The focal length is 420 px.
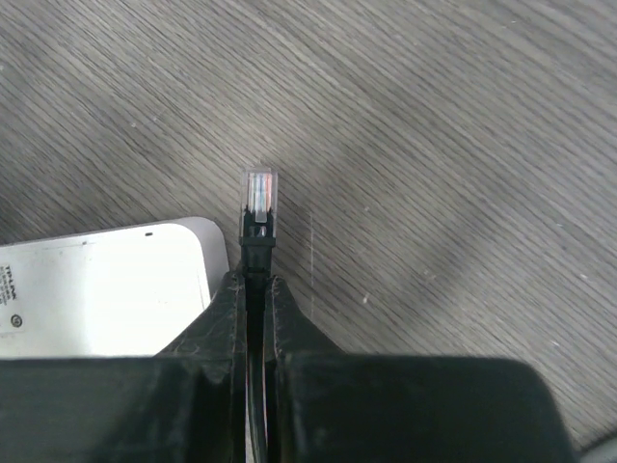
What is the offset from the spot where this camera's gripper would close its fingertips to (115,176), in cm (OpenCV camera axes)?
(-5.8, -4.2, 0.8)

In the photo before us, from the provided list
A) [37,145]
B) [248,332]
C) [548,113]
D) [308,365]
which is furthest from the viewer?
[37,145]

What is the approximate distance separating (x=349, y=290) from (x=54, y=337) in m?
0.109

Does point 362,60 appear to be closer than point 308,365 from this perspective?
No

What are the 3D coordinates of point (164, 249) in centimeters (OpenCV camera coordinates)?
(-4.7, 0.6, 13.2)

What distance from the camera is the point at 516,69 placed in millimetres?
132

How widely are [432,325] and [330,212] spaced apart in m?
0.052

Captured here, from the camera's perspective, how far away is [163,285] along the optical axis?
0.134 meters

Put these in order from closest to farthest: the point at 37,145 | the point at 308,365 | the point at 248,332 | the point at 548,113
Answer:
the point at 308,365 < the point at 248,332 < the point at 548,113 < the point at 37,145

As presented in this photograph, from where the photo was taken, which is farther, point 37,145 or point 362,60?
point 37,145

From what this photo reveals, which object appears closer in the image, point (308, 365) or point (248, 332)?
point (308, 365)

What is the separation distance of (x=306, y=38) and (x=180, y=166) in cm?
6.3

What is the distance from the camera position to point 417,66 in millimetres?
136

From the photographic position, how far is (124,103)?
152mm

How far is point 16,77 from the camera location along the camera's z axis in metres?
0.157

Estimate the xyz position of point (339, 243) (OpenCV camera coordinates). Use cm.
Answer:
(1.1, 0.4, 14.8)

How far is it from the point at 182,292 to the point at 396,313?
7.4 centimetres

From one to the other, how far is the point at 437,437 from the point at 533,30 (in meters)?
0.136

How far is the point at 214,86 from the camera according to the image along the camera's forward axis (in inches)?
5.75

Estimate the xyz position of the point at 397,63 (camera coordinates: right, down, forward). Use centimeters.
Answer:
(2.8, -5.4, 13.7)

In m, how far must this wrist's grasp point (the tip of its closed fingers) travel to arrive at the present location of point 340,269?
0.030

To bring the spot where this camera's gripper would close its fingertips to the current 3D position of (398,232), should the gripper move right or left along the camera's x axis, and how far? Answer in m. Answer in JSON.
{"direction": "right", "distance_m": 0.048}

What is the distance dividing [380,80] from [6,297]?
0.155 meters

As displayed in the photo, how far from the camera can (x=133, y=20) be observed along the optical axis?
147 mm

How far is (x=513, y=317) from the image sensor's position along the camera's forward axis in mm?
143

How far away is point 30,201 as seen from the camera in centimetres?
16.4

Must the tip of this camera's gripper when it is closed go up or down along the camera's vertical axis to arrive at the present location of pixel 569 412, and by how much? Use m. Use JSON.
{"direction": "down", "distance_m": 0.040}
